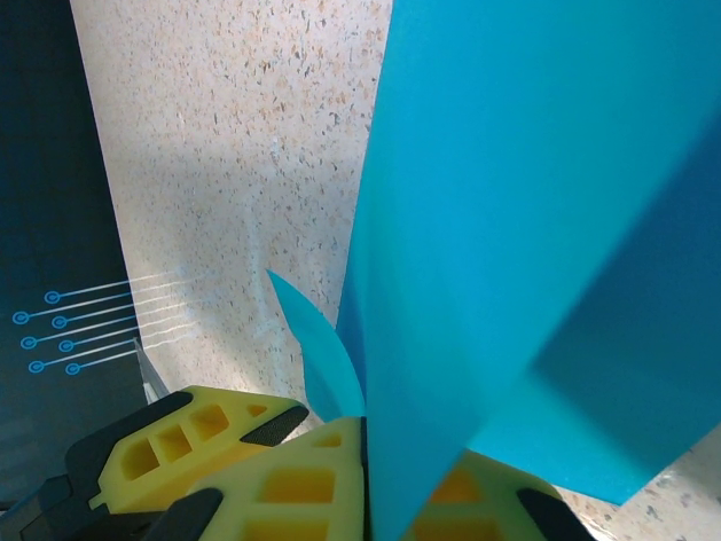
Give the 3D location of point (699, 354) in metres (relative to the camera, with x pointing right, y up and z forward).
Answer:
(0.055, -0.014, 0.071)

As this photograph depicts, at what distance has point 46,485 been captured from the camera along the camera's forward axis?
130 millimetres

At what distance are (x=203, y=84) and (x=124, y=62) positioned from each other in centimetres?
17.8

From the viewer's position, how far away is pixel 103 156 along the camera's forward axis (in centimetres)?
53.0

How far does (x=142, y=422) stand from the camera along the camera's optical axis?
143 millimetres

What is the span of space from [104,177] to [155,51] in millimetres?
368

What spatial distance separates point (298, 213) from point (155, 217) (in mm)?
255

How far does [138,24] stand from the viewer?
301 millimetres

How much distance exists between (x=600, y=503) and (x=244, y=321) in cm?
20.0

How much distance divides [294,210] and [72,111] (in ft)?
1.71

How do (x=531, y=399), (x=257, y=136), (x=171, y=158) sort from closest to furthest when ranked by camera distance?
(x=531, y=399)
(x=257, y=136)
(x=171, y=158)

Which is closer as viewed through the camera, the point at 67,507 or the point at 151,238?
the point at 67,507

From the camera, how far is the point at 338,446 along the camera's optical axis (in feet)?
0.25

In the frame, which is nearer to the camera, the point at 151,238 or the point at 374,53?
the point at 374,53

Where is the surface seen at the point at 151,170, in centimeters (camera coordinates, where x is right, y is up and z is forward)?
(-16.6, 8.0, 35.6)

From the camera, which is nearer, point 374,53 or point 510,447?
point 510,447

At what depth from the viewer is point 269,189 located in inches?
7.61

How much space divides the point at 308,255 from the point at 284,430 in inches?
2.61

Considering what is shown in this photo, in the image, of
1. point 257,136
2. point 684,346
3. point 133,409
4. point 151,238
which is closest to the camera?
point 684,346

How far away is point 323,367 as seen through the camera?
17.5 centimetres

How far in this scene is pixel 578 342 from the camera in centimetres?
8.2

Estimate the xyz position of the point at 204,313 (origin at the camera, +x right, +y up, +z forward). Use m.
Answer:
(-0.113, -0.031, 0.324)

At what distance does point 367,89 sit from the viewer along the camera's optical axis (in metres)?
0.13
